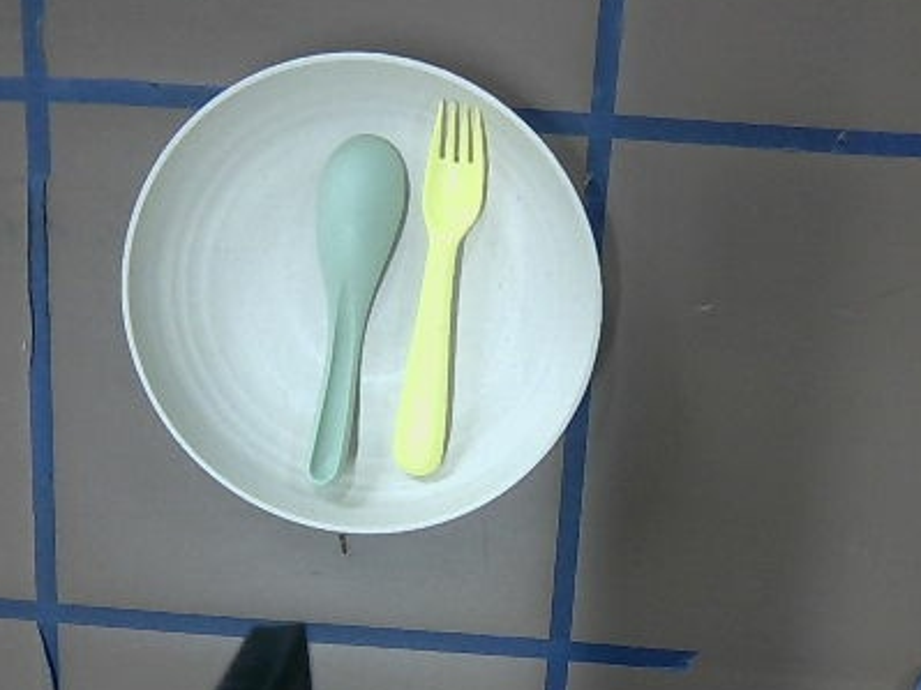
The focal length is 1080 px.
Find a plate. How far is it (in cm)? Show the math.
Position in the image: (220, 273)
Opposite edges: (123, 293), (601, 293)
Span in pixels = 601 - 123 = 478 px
Actual span ≈ 19.6 cm
Distance from the camera = focal length · actual span / span in pixels = 1080 · 19.6 / 478 = 44.3 cm
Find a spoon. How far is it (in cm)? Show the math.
Position in the image: (363, 181)
Opposite edges: (327, 482), (370, 136)
Span in pixels = √((370 - 327)² + (482 - 136)²) = 349 px
Actual span ≈ 14.7 cm
Distance from the camera = focal length · actual span / span in pixels = 1080 · 14.7 / 349 = 45.5 cm
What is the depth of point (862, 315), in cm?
45.9
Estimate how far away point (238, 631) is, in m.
0.498
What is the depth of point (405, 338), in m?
0.466
